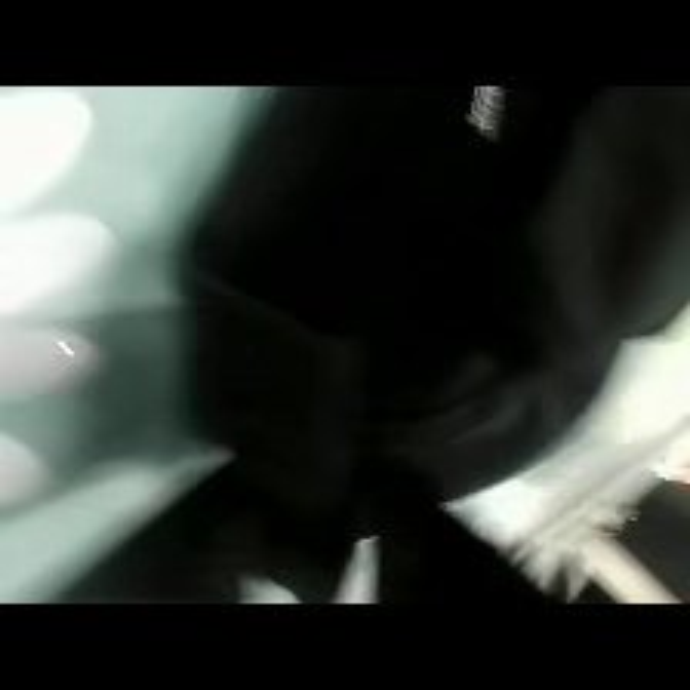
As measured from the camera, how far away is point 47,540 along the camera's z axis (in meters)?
0.14

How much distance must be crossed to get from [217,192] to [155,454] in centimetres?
5.8

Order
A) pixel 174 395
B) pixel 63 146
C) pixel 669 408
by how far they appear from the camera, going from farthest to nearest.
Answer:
pixel 669 408
pixel 174 395
pixel 63 146

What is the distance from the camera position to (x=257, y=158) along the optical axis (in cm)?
13.0

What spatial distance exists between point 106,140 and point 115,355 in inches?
1.58

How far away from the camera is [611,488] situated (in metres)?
0.48

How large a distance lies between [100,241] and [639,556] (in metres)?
0.52

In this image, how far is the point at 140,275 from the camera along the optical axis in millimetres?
127

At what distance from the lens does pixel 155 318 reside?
134 millimetres

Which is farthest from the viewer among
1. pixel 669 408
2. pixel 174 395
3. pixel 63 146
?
pixel 669 408

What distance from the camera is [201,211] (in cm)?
12.8

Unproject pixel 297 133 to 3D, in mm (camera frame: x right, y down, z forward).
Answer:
(-4, -40, 132)

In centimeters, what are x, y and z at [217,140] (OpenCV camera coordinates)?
(-1.7, -3.6, 12.2)

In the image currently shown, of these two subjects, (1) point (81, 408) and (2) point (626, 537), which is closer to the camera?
(1) point (81, 408)

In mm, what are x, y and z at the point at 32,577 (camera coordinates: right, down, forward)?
(-58, 44, 147)

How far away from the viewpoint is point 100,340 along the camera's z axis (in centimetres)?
12.9

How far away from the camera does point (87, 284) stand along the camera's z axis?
0.396 feet

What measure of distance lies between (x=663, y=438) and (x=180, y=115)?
477 millimetres

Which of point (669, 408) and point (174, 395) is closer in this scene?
point (174, 395)

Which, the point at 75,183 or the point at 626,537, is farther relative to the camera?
the point at 626,537

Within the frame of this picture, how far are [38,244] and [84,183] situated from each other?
12 mm

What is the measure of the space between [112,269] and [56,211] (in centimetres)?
1.5

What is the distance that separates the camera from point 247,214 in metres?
0.14
